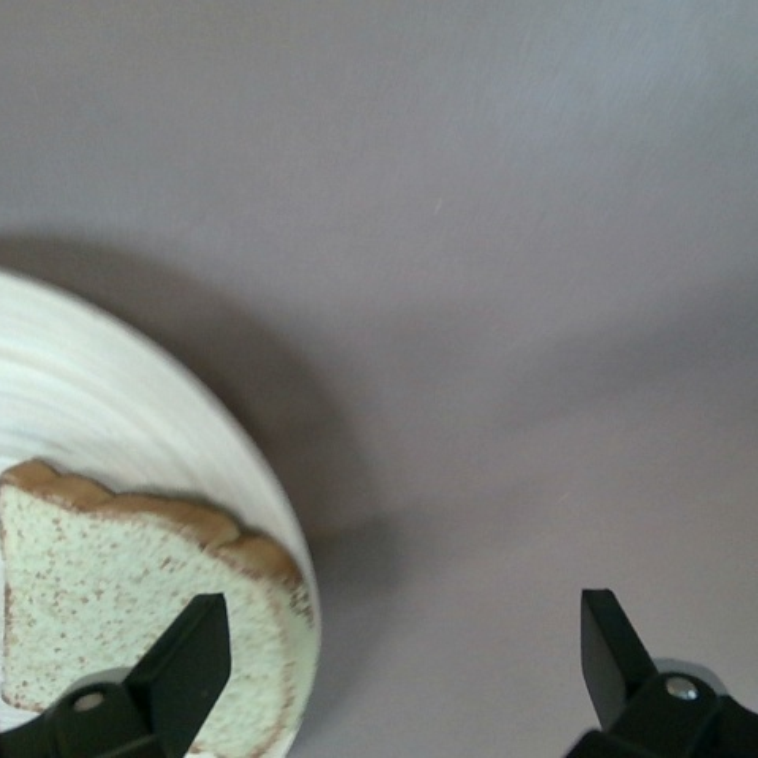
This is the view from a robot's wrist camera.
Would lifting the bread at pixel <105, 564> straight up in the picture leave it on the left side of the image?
yes
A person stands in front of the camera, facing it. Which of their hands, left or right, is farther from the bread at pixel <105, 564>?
left
